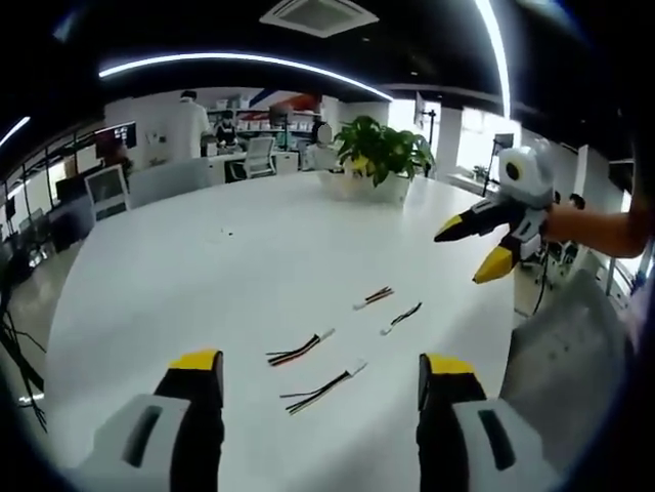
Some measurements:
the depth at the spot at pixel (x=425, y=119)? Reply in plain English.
The camera sees the spot at pixel (x=425, y=119) at a depth of 188.0 cm.
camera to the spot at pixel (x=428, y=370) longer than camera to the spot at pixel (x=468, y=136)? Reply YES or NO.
NO
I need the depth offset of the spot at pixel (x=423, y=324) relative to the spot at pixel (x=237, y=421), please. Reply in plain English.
From the viewpoint, the spot at pixel (x=423, y=324) is farther than the spot at pixel (x=237, y=421) by approximately 12.9 cm.
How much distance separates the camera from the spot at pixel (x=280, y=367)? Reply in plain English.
The spot at pixel (x=280, y=367) lies at roughly 21.2 cm from the camera.
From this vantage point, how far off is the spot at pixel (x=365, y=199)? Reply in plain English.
From the look of it, the spot at pixel (x=365, y=199) is 78.8 cm from the camera.
